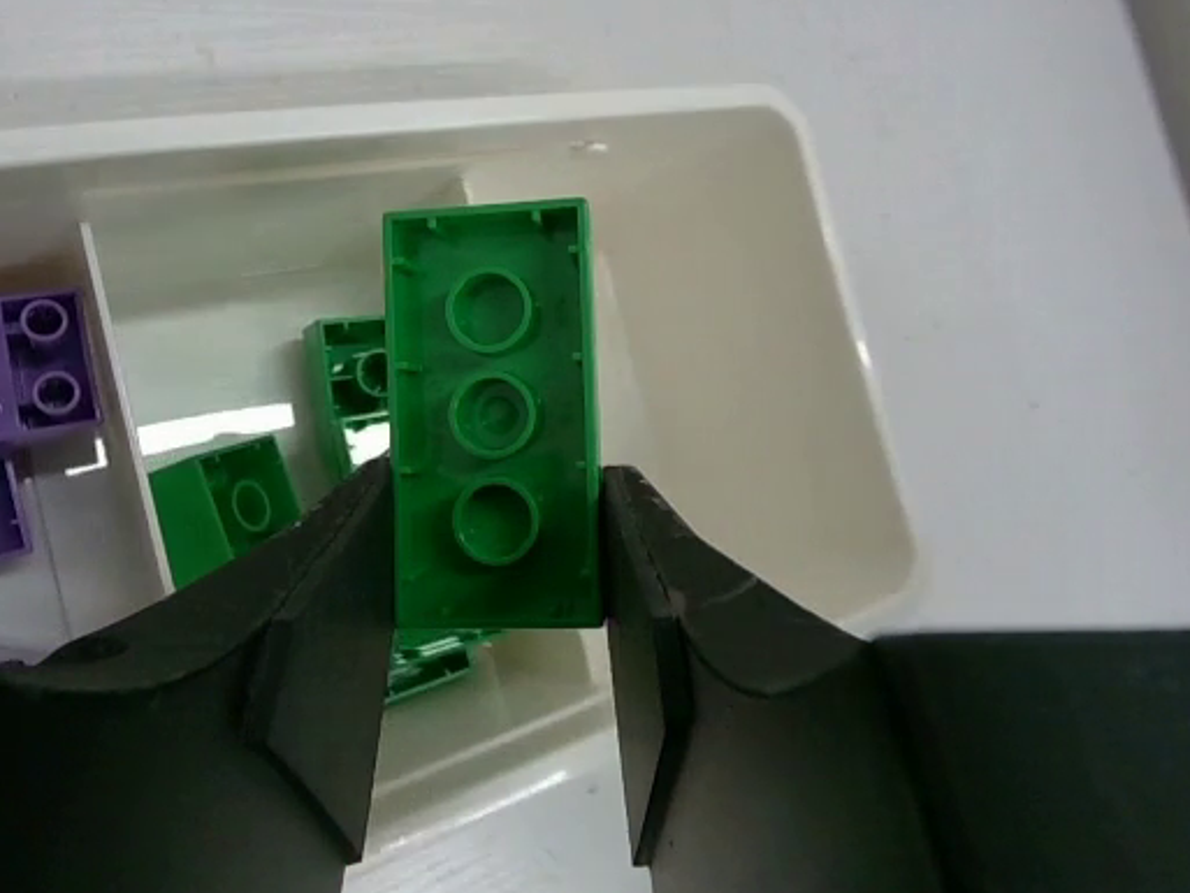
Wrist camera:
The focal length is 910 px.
Using a camera frame where z increases straight out from the lens, is the z value of the green brick seen at (x=488, y=279) larger than that of the green lego seen at (x=344, y=346)?
no
Suppose the green lego seen at (x=344, y=346) were placed in the green brick seen at (x=488, y=279)'s spot. Would it appear smaller in the camera image than it does now?
no
